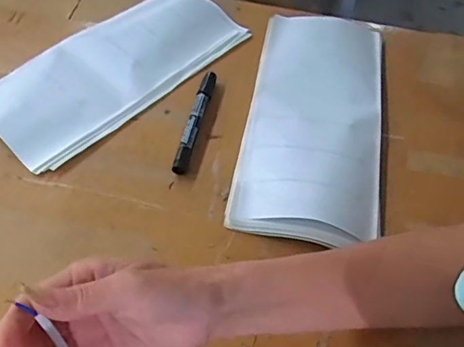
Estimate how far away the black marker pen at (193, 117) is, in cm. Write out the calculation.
Edges: (211, 71), (177, 174)
Real size across the view ≈ 11.1 cm
Size in pixels = sqrt((211 - 177)^2 + (174 - 71)^2) = 108 px
Focal length ≈ 480 px
Depth = focal length * real size / size in pixels = 480 * 11.1 / 108 = 49.3 cm
